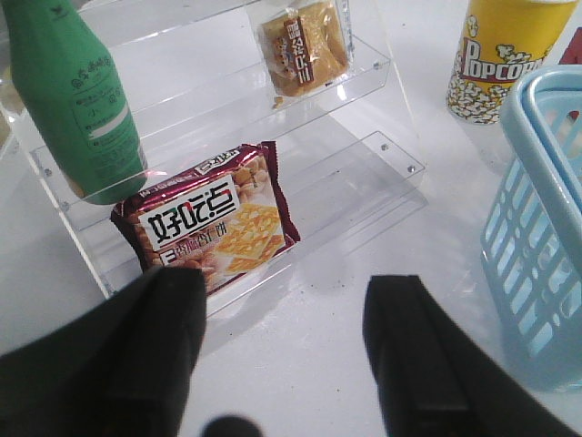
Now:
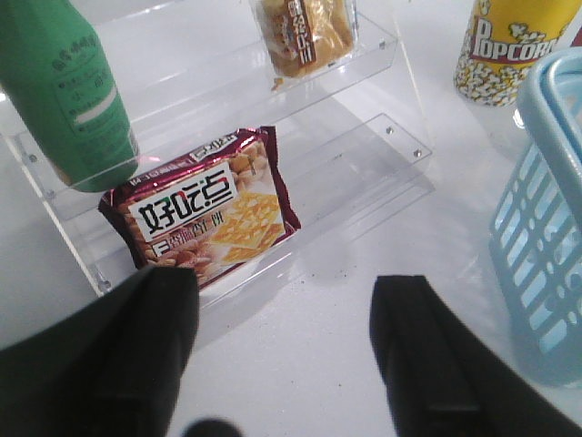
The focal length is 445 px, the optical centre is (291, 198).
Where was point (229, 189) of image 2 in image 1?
[232, 201]
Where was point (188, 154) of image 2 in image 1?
[194, 168]
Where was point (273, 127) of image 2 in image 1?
[273, 142]
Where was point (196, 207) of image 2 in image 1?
[201, 217]
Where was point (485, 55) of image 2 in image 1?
[474, 75]
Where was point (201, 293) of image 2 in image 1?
[207, 300]
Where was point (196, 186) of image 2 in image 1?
[202, 197]
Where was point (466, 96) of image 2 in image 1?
[458, 115]
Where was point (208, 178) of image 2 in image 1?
[213, 190]
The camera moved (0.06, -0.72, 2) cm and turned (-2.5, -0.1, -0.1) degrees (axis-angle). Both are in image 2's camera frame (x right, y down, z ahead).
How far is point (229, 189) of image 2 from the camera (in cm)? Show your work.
In image 1: (232, 201)
Lens distortion: small
Without the rotation = (232, 201) rotated by (2.5, 0.1, 0.1) degrees = (233, 181)
Parallax in y = 181 − 189 = -8 px, too small to triangulate
Depth ≈ 35.5 cm
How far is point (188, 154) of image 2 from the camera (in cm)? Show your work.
In image 1: (194, 168)
Lens distortion: small
Without the rotation = (194, 168) rotated by (2.5, 0.1, 0.1) degrees = (195, 148)
Parallax in x = 195 − 188 = 7 px, too small to triangulate
Depth ≈ 35.0 cm
